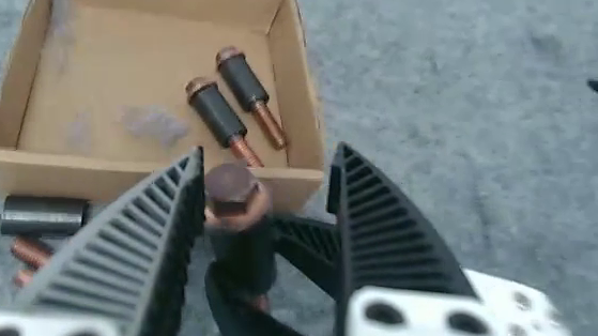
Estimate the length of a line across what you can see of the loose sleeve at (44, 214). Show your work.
True size ≈ 1.8 cm
Edge pixels: (44, 236), (45, 197)
Size in the image = √((45 - 44)² + (236 - 197)²) = 39 px
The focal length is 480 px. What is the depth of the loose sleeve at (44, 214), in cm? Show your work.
Depth = focal length · true size / size in the image = 480 · 1.8 / 39 = 22.2 cm
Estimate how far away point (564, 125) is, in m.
0.393
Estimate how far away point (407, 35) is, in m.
0.417
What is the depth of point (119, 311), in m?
0.076
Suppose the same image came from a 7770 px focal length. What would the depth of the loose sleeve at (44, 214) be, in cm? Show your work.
Depth = focal length · true size / size in the image = 7770 · 1.8 / 39 = 358.6 cm
